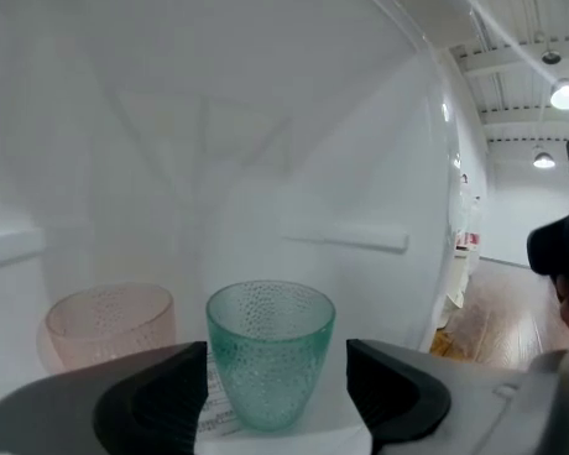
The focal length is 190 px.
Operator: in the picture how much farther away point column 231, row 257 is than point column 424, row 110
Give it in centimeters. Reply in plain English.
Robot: Along the optical axis, point column 231, row 257 is offset behind point column 424, row 110 by 8.8 cm.
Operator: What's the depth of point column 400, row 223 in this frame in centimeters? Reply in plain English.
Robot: The range from the camera to point column 400, row 223 is 12.4 cm.
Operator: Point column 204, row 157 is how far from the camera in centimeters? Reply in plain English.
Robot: The camera sees point column 204, row 157 at a depth of 17.5 cm.
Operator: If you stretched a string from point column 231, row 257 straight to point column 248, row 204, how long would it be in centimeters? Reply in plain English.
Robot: The straight-line distance between point column 231, row 257 and point column 248, row 204 is 6.1 cm.
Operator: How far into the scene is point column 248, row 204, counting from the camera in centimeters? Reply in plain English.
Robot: From the viewpoint of this photo, point column 248, row 204 is 20.1 cm away.
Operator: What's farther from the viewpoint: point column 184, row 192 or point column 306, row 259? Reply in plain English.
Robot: Checking point column 184, row 192 against point column 306, row 259, the farther from the camera turns out to be point column 306, row 259.
